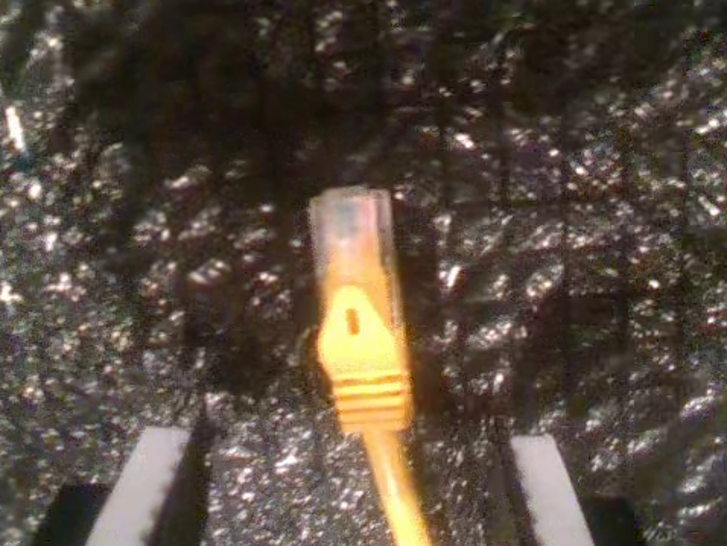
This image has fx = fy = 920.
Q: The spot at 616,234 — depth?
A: The camera is 14.4 centimeters from the spot at 616,234.
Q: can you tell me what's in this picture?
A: a yellow network cable with a clear plug lies on a shiny, crinkly black surface, with two pale gripper fingers at the bottom on either side of it.
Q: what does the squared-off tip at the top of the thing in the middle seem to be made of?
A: clear plastic
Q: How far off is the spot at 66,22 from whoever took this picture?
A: I'd estimate 12.5 centimeters.
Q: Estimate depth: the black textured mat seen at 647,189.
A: 14.1 centimeters.
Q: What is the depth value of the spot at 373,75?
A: It's 13.1 centimeters away.
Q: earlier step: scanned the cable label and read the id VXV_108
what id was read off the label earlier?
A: VXV_108
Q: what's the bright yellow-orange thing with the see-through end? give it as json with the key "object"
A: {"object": "ethernet cable"}
